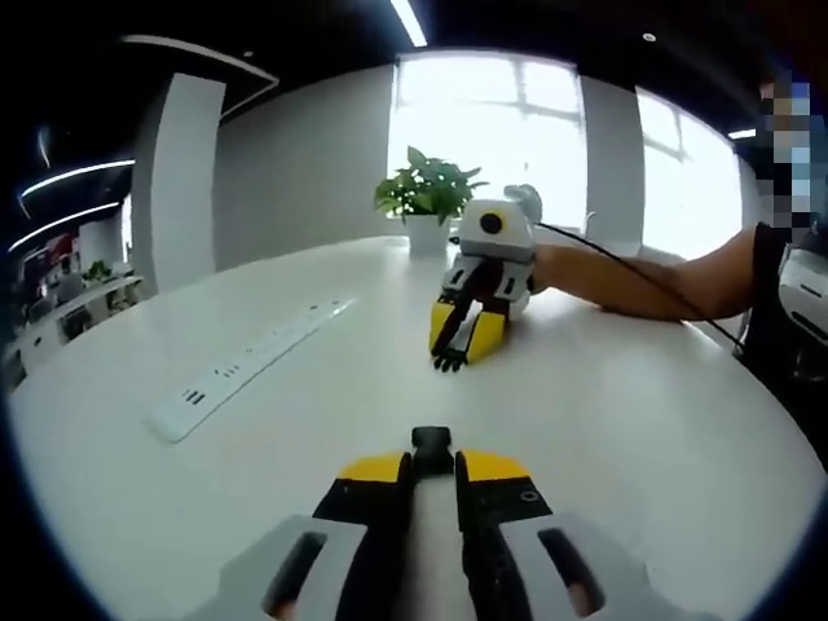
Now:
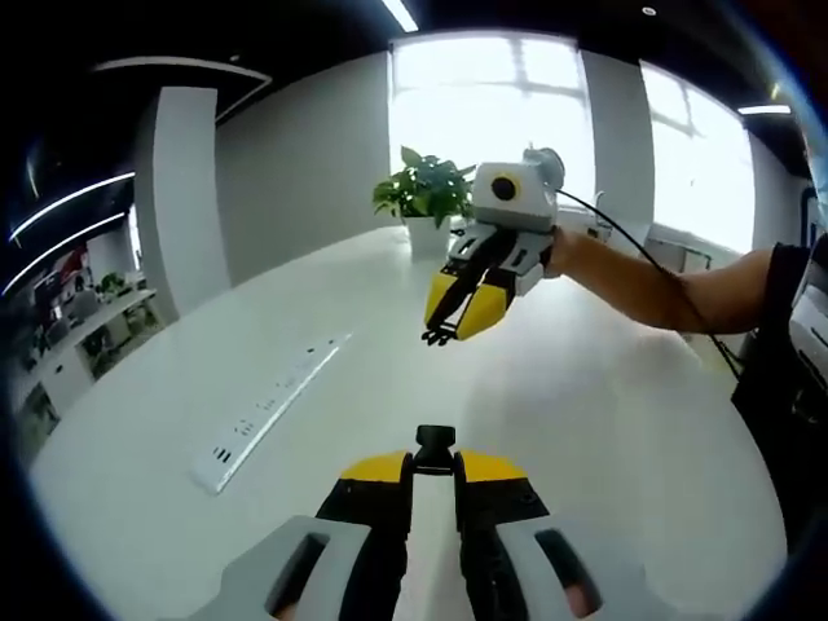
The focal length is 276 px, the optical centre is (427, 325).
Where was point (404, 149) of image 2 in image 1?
[410, 149]
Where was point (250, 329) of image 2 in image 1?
[243, 295]
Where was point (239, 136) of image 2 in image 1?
[243, 135]
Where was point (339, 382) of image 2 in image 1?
[349, 332]
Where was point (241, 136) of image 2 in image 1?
[244, 135]
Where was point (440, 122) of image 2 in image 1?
[439, 137]
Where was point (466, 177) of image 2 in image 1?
[468, 180]
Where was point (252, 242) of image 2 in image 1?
[243, 243]
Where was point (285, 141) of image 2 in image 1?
[285, 144]
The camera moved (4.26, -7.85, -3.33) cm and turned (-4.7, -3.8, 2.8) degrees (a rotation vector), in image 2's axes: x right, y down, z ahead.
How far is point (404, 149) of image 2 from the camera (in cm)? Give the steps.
Same point in image 1: (410, 149)
Lens distortion: too large to triangulate
Depth ≈ 81.1 cm
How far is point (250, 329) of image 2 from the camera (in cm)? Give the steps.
Same point in image 1: (243, 295)
Lens distortion: too large to triangulate
Depth ≈ 45.0 cm
